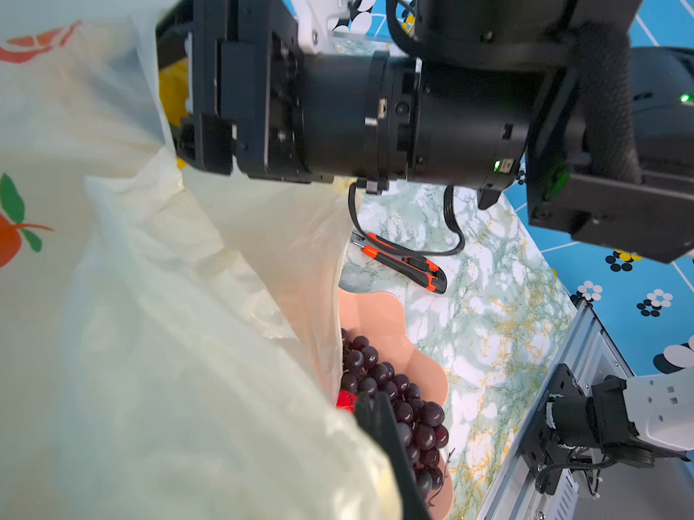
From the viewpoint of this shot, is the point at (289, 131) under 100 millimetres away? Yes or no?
no

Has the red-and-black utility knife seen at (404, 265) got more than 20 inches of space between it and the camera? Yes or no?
no

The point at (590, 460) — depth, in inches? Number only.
17.5

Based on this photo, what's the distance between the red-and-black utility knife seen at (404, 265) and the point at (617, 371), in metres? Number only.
0.561

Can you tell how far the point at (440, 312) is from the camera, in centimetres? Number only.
43.5

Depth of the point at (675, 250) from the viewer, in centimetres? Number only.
8.8

